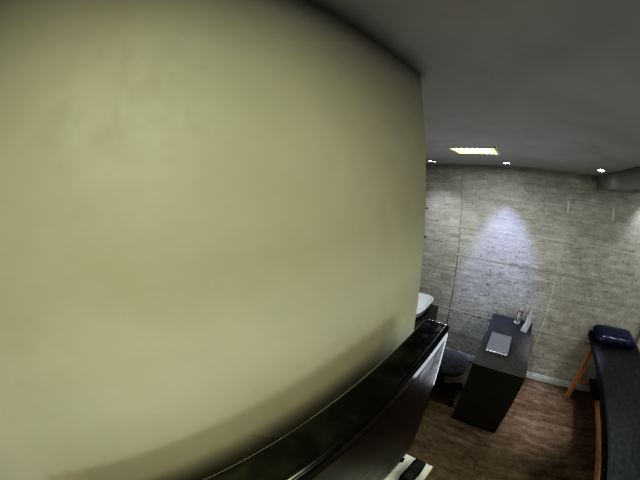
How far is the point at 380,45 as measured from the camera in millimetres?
334

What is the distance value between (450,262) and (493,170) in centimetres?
116.4

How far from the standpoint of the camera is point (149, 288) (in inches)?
6.64

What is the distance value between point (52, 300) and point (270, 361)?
0.766 feet

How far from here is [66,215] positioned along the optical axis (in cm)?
11.5

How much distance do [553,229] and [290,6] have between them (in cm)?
283.6

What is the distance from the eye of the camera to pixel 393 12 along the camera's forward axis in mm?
239

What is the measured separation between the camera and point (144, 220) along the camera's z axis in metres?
0.16

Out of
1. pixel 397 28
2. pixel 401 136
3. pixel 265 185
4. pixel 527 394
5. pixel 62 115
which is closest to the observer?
pixel 62 115

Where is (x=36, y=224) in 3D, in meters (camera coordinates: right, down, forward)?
(-0.198, -0.011, 0.097)

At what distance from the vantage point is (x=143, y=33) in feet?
0.40

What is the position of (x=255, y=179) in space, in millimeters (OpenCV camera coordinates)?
(-60, -56, 226)

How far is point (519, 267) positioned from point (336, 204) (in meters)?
2.77

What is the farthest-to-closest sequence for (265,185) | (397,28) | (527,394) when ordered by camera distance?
(527,394) → (397,28) → (265,185)

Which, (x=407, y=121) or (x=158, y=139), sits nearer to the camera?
(x=158, y=139)

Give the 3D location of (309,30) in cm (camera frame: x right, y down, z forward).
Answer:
(-1.3, -25.4, 23.4)

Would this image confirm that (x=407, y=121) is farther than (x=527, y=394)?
No

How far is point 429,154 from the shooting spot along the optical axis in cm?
185.4

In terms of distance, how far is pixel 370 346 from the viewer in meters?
0.43

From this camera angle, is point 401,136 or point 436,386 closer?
point 401,136

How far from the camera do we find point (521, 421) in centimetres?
147.3

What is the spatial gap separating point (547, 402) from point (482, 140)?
9.335ft

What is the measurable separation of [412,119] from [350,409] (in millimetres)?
483
